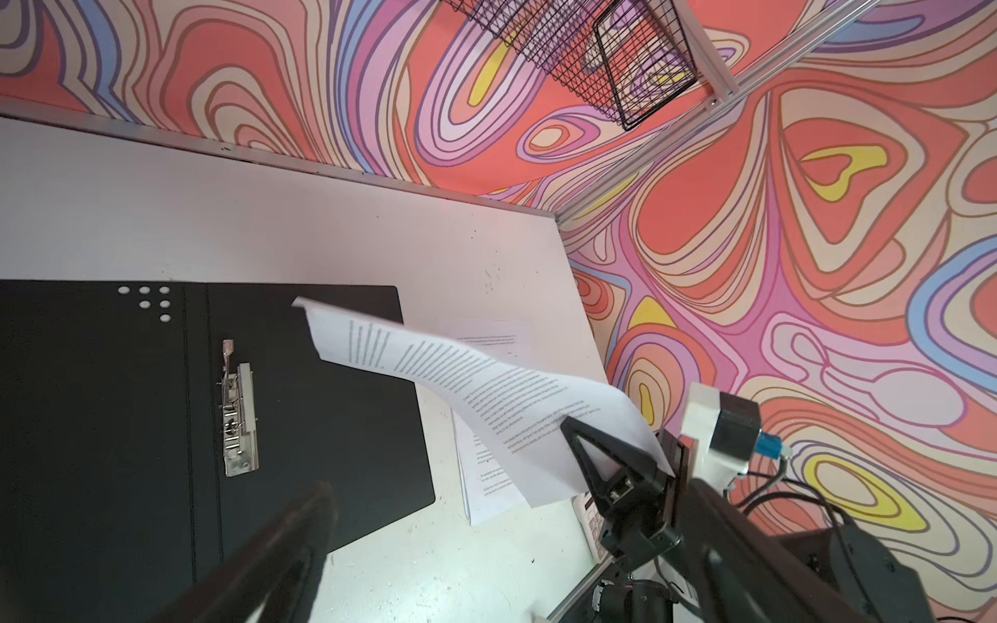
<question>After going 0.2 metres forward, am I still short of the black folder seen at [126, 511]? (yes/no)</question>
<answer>no</answer>
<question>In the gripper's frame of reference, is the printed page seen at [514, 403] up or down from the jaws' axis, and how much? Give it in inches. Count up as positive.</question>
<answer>-5.3</answer>
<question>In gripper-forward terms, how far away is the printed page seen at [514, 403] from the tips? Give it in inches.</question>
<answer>7.6</answer>
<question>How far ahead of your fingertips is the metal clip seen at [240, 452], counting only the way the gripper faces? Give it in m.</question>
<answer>0.209</answer>
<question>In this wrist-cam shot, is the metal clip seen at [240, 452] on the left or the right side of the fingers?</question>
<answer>left</answer>
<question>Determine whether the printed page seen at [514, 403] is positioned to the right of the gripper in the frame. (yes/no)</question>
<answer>yes</answer>
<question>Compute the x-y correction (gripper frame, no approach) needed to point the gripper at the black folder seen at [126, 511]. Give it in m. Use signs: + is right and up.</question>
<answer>(-0.331, -0.203)</answer>
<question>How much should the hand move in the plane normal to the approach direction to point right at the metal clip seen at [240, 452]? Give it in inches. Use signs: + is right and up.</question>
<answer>(-10.8, -8.2)</answer>
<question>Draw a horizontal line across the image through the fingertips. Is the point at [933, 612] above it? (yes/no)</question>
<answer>no</answer>
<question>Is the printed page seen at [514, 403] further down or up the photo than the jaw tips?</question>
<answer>up</answer>
